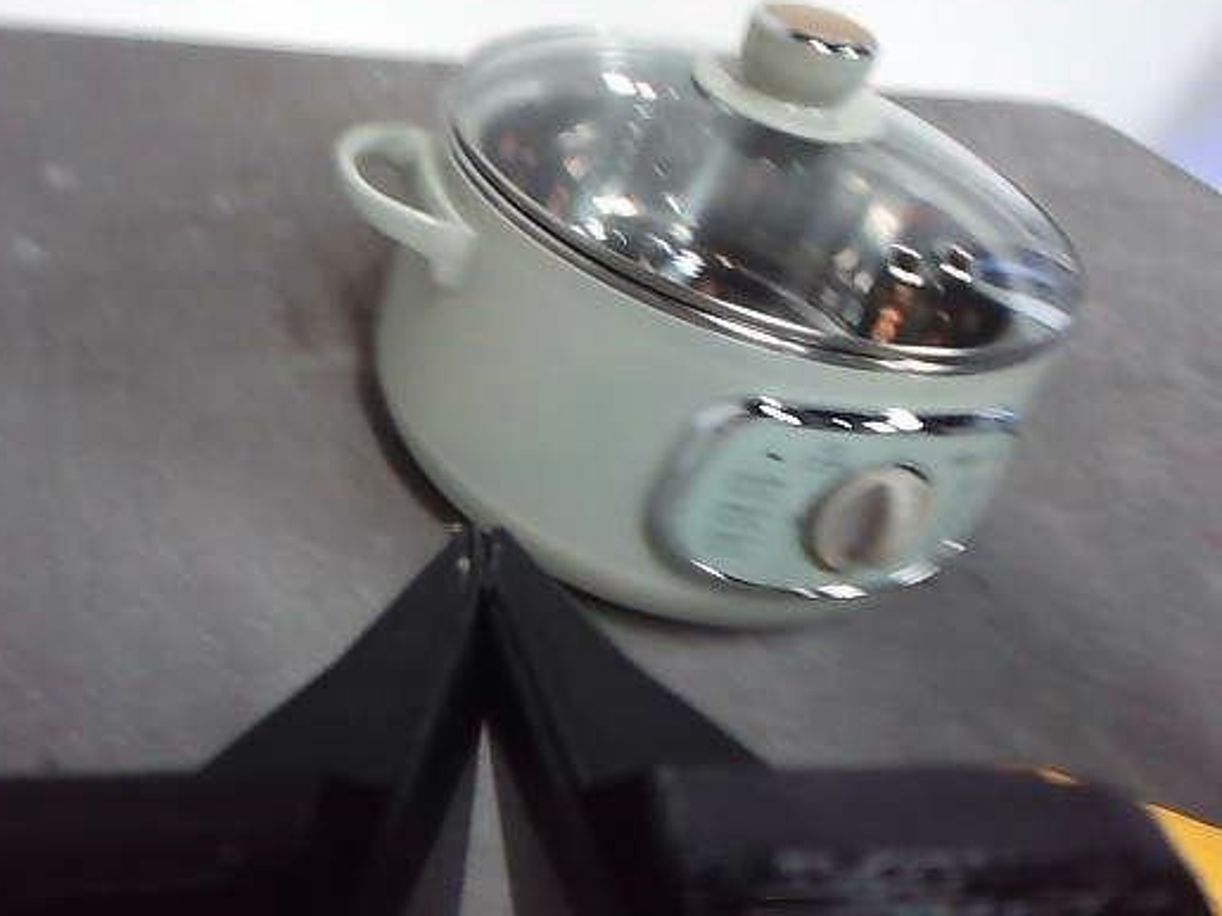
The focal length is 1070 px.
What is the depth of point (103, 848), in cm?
5.3
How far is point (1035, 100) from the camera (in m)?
1.025
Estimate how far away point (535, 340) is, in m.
0.345
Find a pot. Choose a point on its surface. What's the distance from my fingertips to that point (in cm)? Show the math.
Where the fingertips would meet: pixel (479, 565), depth: about 13.3 cm
Pot: pixel (701, 421), depth: about 32.3 cm
Forward = object depth - fingertip depth = 32.3 - 13.3 = 19.0 cm
Right of the fingertips: about 6.6 cm
Down from the fingertips: about -0.5 cm
Straight-line distance = sqrt(forward^2 + right^2 + down^2) = sqrt(19.0^2 + 6.6^2 + (-0.5)^2) = 20.1 cm
